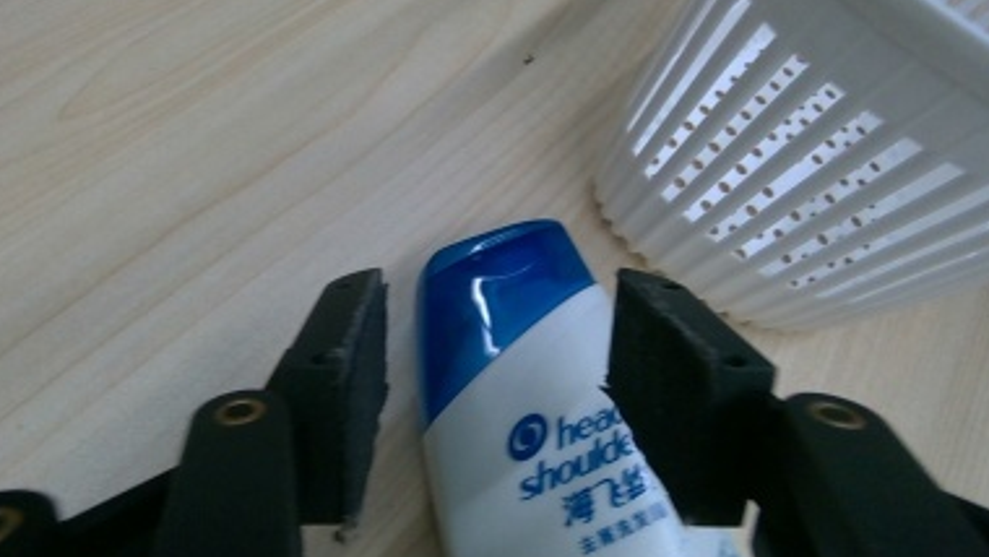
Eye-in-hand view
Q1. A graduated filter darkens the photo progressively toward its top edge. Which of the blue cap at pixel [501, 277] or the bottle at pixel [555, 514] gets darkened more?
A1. the blue cap

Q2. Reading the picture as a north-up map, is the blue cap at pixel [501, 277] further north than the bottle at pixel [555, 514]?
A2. yes

